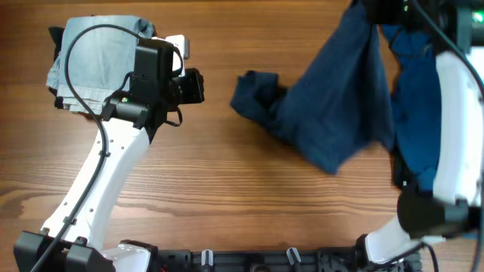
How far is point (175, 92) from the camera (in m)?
0.624
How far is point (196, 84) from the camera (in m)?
0.660
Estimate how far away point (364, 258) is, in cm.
70.0
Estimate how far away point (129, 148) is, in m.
0.480
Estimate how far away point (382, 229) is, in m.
0.631
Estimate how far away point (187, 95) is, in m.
0.674
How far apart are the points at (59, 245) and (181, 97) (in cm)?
32.8
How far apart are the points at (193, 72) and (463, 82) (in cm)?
43.5
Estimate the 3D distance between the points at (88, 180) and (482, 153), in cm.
48.2
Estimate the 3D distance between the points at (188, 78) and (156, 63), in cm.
12.9
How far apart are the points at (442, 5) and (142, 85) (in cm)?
43.4
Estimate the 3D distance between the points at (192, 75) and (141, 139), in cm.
20.3
